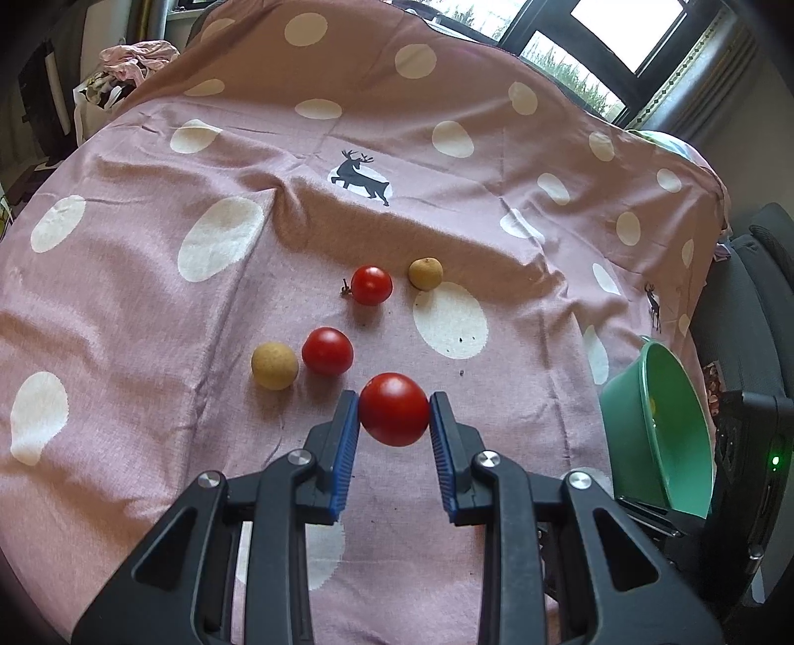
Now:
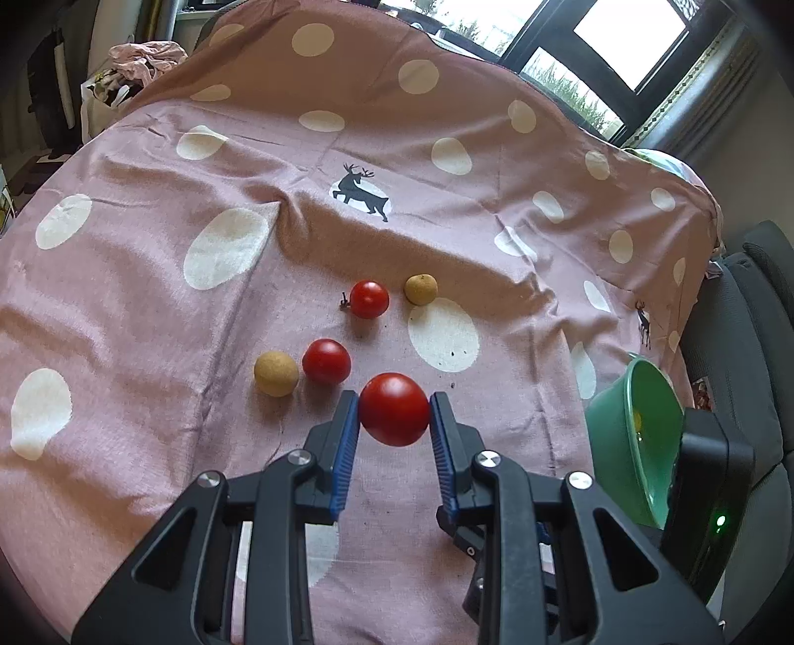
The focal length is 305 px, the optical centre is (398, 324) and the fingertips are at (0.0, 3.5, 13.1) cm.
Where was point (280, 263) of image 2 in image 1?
[277, 251]
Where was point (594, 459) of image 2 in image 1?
[610, 446]
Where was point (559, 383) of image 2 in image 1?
[572, 368]
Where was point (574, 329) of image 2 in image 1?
[585, 312]
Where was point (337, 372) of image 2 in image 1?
[339, 363]
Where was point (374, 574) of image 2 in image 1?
[383, 575]
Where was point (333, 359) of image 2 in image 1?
[334, 349]
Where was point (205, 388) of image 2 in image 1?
[199, 384]
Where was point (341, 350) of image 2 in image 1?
[343, 339]
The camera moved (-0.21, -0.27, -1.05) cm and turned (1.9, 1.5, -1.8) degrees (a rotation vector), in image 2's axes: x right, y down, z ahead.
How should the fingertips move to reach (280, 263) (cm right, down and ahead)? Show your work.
In image 1: (277, 251)
Lens distortion: small
Without the rotation = (277, 251) rotated by (-1.9, -1.5, 1.8) degrees = (271, 257)
Parallax in x = 271 − 280 = -9 px, too small to triangulate
Depth ≈ 20.8 cm
Right of the camera ≈ -8.6 cm
Down from the camera ≈ -4.5 cm
Offset = (right, down, depth) − fingertips = (-8.6, -4.5, 20.8) − (0.0, 3.5, 13.1) = (-8.6, -8.0, 7.7) cm
Is that point where the fingertips would close? no
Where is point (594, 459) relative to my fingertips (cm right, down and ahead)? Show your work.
In image 1: (610, 446)
Lens distortion: too large to triangulate
Depth ≈ 19.6 cm
Right of the camera ≈ 16.3 cm
Down from the camera ≈ 11.2 cm
Offset = (right, down, depth) − fingertips = (16.3, 11.2, 19.6) − (0.0, 3.5, 13.1) = (16.3, 7.7, 6.5) cm
Is that point where the fingertips would close? no
